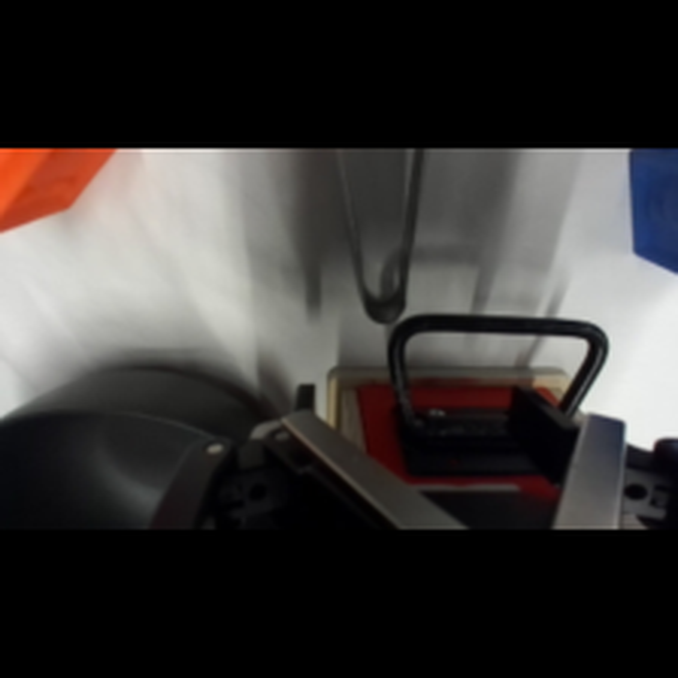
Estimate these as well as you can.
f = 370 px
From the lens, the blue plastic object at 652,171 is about 167mm away.
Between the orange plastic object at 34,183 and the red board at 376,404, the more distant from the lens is the red board.
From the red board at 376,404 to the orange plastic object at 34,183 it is 178mm.
